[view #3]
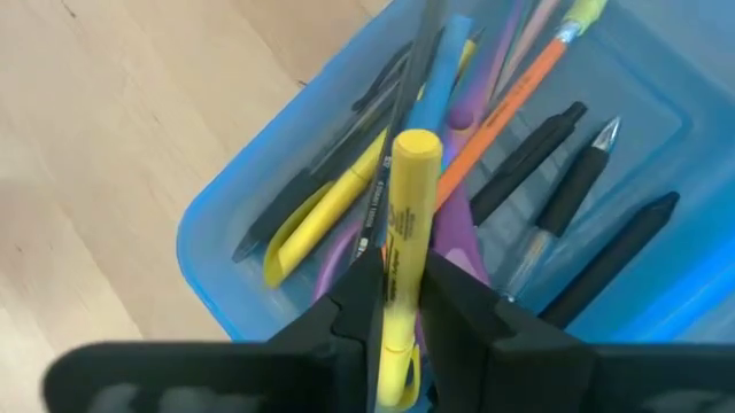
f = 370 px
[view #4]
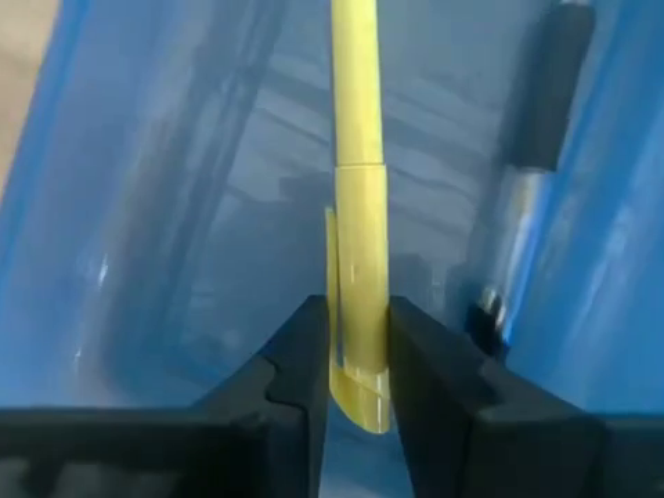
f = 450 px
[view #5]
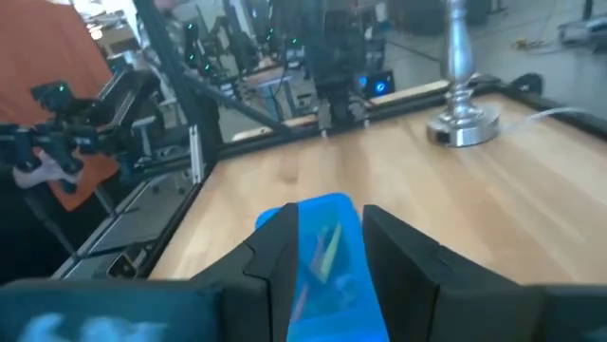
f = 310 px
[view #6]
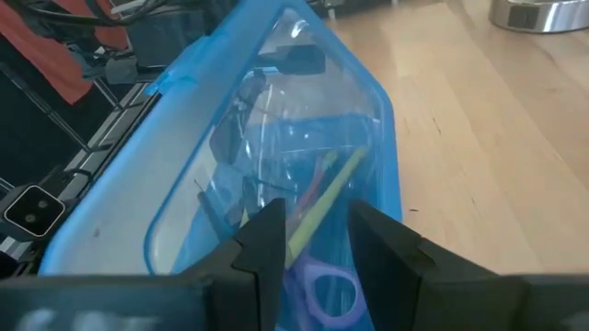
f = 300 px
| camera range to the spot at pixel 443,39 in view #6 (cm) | 37.8 |
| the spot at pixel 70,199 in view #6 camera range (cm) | 33.9 |
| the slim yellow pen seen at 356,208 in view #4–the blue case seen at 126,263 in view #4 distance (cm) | 6.4 |
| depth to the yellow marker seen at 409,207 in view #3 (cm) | 7.7 |
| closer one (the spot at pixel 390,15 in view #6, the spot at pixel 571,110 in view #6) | spot at pixel 571,110 in view #6 |
